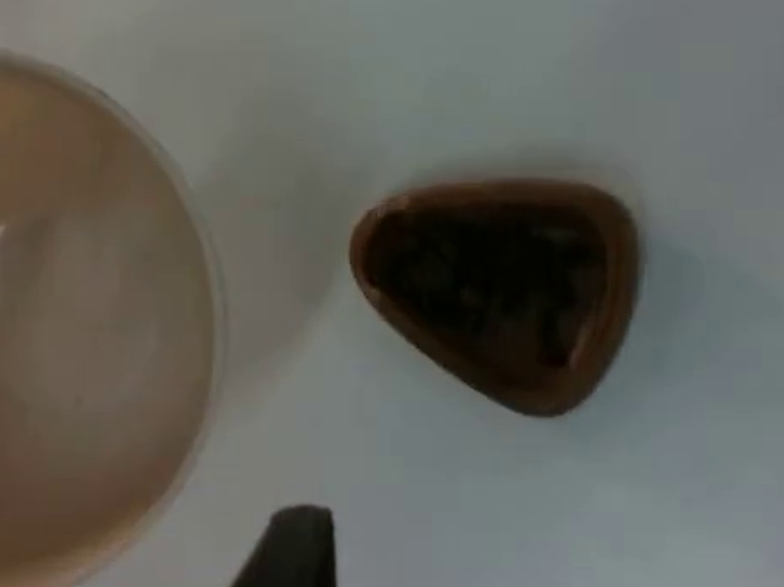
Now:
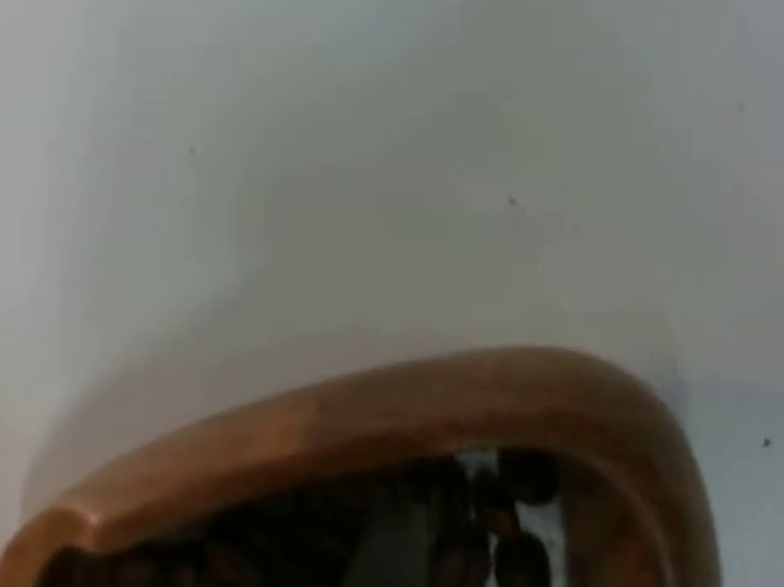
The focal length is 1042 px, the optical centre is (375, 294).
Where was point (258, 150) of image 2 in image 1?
[511, 100]
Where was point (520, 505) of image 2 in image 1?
[573, 268]
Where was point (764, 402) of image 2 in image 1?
[685, 249]
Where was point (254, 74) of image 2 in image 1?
[519, 72]
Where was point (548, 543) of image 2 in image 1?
[580, 287]
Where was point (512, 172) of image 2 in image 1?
[608, 131]
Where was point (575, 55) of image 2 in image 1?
[644, 92]
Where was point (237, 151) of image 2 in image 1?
[503, 99]
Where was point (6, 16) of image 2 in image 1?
[434, 31]
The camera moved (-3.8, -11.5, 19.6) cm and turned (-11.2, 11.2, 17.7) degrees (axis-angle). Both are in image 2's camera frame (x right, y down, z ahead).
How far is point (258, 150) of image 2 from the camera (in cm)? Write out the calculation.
In image 1: (511, 100)
Lens distortion: small
With the camera's turn undone = (511, 100) rotated by (11.2, -11.2, -17.7) degrees = (209, -121)
Shift in y = -121 − 150 = -271 px
Pixels from centre = -121 − 294 = -415 px
Depth = (focal length × move down − pixels from centre × move ahead) ÷ shift = (1042 × (-11.5) − (-415) × 19.6) ÷ (-271) = (-11983 − (-8134)) ÷ (-271) = -3849 ÷ (-271) = 14.2 cm
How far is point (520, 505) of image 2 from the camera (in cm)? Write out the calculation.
In image 1: (573, 268)
Lens distortion: small
With the camera's turn undone = (573, 268) rotated by (11.2, -11.2, -17.7) degrees = (323, 36)
Shift in y = 36 − 505 = -469 px
Pixels from centre = 36 − 294 = -258 px
Depth = (focal length × move down − pixels from centre × move ahead) ÷ shift = (1042 × (-11.5) − (-258) × 19.6) ÷ (-469) = (-11983 − (-5056.8)) ÷ (-469) = -6926.2 ÷ (-469) = 14.8 cm
